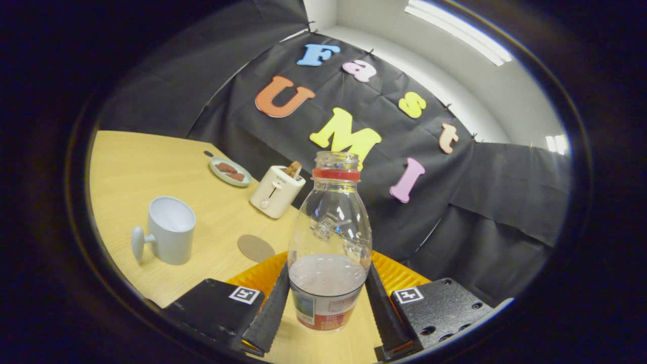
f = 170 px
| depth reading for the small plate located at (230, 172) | 24.7 inches |
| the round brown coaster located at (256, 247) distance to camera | 13.5 inches |
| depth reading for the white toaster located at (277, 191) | 20.3 inches |
